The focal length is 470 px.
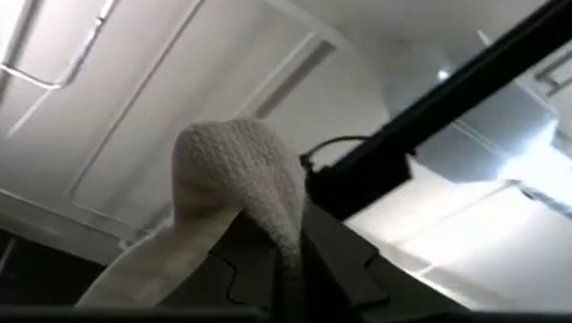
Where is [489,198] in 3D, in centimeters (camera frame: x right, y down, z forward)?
(104.9, 18.6, 261.2)

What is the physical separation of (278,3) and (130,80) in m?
0.748

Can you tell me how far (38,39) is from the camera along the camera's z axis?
179.6cm

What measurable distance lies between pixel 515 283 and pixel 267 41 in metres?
2.411

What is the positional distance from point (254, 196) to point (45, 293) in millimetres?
3393

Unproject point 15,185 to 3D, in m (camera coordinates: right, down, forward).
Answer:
(-1.583, 0.144, 2.551)

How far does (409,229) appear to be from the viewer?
283.7 centimetres

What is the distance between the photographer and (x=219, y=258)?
0.234 feet

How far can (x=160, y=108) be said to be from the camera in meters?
2.101

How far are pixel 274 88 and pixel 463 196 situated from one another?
4.076 feet

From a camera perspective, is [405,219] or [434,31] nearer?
[434,31]

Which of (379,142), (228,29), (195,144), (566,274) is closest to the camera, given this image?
(195,144)

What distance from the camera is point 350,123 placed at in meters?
2.175

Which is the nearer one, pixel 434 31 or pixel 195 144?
pixel 195 144

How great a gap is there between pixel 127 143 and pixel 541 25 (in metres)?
2.113

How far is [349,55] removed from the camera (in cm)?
189.6

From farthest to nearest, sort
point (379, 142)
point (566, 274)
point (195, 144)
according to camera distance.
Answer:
point (566, 274), point (379, 142), point (195, 144)

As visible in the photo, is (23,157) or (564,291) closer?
(23,157)

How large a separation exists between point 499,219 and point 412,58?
4.240 feet

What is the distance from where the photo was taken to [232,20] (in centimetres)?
176.2

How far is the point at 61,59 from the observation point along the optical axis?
1.876m

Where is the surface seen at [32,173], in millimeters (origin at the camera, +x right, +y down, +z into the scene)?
(-1435, 74, 2481)

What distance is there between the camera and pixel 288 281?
83mm
